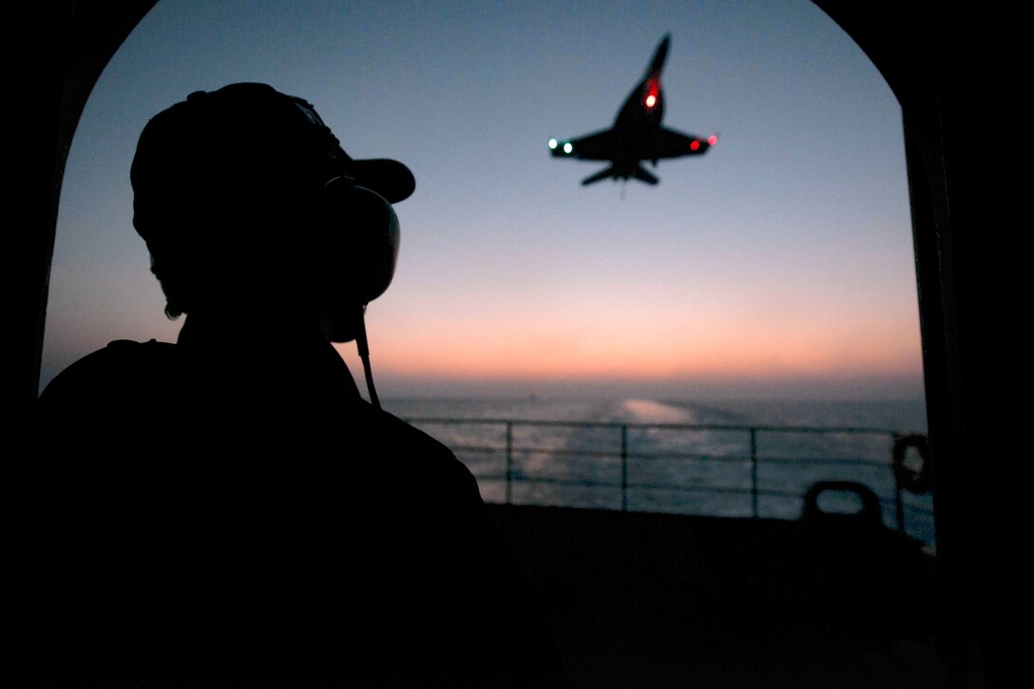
The depth gap between the baseball cap @ (255,146) and the farther spot at pixel (10,58) is 17.1cm.
The depth gap between the spot at pixel (256,463) and the farther headset @ (318,188) is 14.5cm.
The z-distance from the camera to the spot at pixel (266,336) is 48.6cm.
The spot at pixel (197,381) has a depth from the camera of 43.1cm.
The headset @ (318,188) lies at a distance from the baseball cap @ (255,146) of about 6.6cm.
